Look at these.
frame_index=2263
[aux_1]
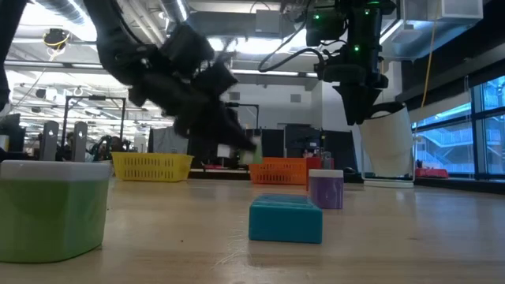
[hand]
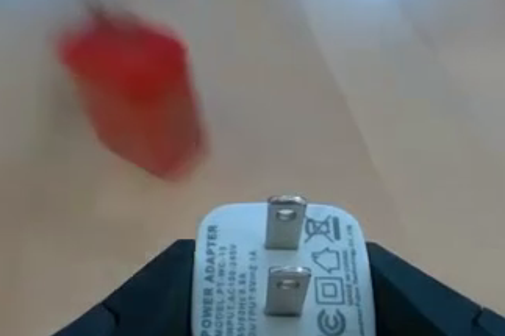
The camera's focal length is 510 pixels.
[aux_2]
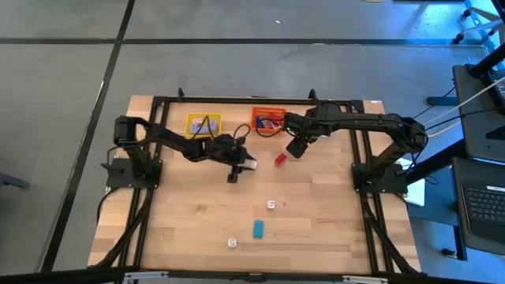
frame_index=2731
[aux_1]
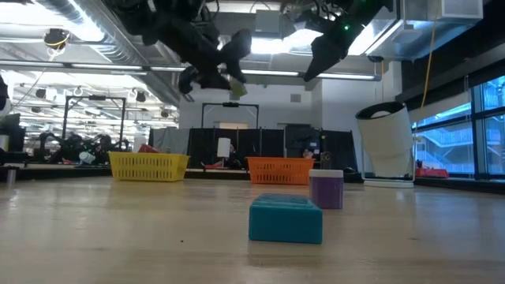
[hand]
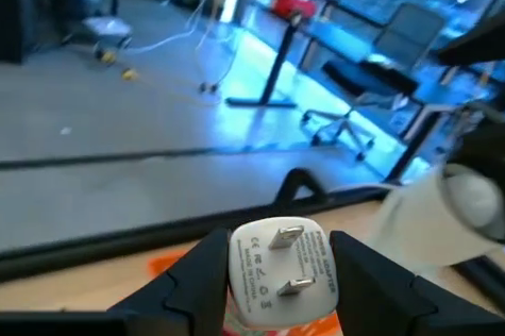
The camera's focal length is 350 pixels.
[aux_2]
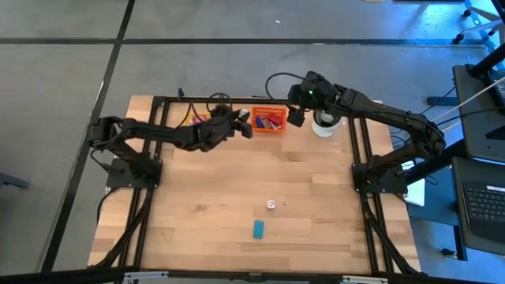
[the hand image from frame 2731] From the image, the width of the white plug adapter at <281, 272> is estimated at 2.9cm.
